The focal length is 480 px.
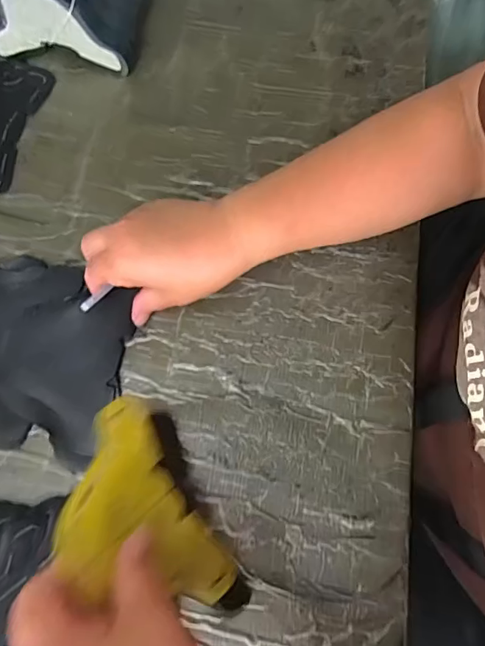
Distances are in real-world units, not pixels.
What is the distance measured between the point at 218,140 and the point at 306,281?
6.24 inches

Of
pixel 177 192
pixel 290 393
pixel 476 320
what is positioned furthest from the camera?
pixel 177 192

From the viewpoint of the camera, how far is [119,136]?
0.428m

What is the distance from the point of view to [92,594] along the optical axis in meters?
0.266

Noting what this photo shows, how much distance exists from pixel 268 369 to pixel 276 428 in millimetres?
45

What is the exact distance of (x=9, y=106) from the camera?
435mm

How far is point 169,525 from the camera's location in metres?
0.320

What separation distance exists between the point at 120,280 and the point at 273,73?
0.266m

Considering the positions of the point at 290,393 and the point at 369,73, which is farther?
the point at 369,73

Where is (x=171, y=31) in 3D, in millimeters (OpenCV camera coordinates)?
(-71, -298, 451)

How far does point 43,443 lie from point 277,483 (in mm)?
175

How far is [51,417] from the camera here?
1.222 feet

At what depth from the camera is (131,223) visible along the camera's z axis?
0.327m

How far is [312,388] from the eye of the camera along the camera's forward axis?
373 millimetres

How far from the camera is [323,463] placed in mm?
362

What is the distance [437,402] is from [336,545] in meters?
0.131

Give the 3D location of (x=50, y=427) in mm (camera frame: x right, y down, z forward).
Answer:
(-141, 73, 371)

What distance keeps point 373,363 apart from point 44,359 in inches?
10.07

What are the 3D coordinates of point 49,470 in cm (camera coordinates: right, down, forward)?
(-14.0, 10.3, 37.0)

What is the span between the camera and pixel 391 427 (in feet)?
1.192

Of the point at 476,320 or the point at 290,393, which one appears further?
the point at 290,393

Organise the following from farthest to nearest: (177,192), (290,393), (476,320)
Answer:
(177,192)
(290,393)
(476,320)
